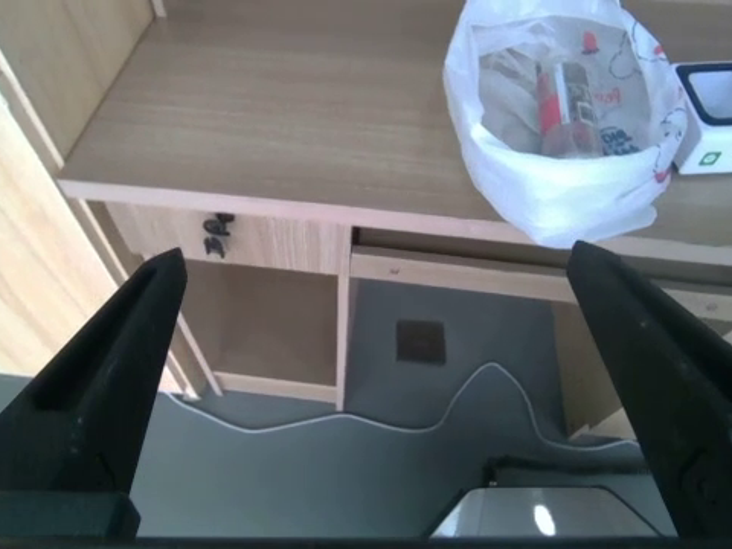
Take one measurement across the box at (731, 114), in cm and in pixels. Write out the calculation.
True span ≈ 11.5 cm
Edges: (731, 63), (731, 171)
Span in pixels = 171 − 63 = 108 px
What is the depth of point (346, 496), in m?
0.967
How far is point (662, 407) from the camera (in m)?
0.094
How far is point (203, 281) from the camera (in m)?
0.854
